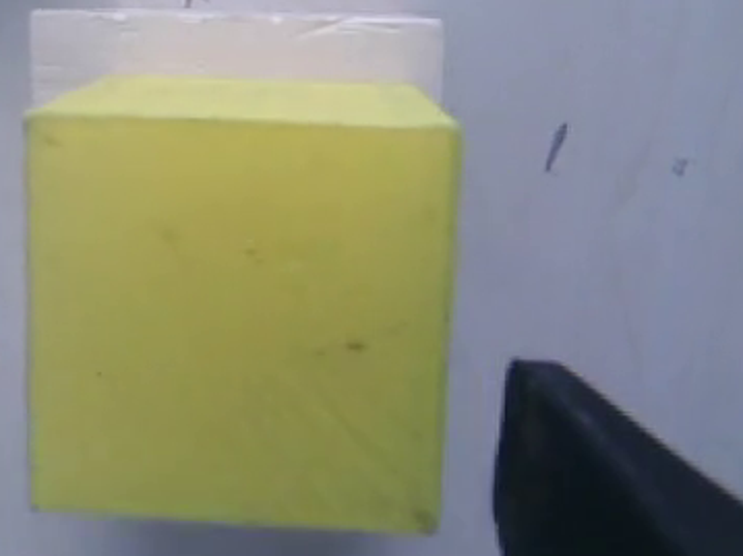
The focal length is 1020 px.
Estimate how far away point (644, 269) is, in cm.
27.6
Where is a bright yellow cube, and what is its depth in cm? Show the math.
Position in the image: (245, 238)
Endpoints: (30, 296), (450, 309)
Size in the image = √((450 - 30)² + (309 - 296)²) = 420 px
Real size ≈ 5.8 cm
Depth = focal length × real size / size in the image = 1020 × 5.8 / 420 = 14.1 cm
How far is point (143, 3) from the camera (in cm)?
27.6
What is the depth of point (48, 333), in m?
0.14
